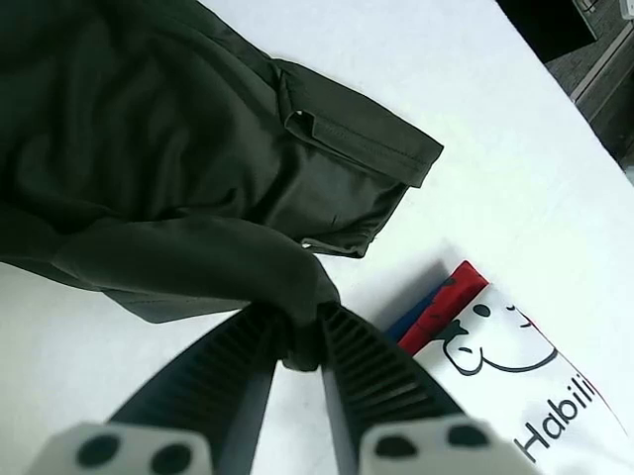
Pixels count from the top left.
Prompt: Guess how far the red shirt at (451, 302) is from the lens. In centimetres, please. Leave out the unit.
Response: 30.7

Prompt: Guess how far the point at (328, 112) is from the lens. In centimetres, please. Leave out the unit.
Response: 30.8

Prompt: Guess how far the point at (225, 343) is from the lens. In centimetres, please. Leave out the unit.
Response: 10.7

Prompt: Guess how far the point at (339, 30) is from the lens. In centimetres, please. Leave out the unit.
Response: 33.0

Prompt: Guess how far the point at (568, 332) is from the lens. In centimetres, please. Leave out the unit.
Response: 37.7

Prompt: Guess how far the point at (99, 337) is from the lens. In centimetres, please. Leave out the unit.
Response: 27.3

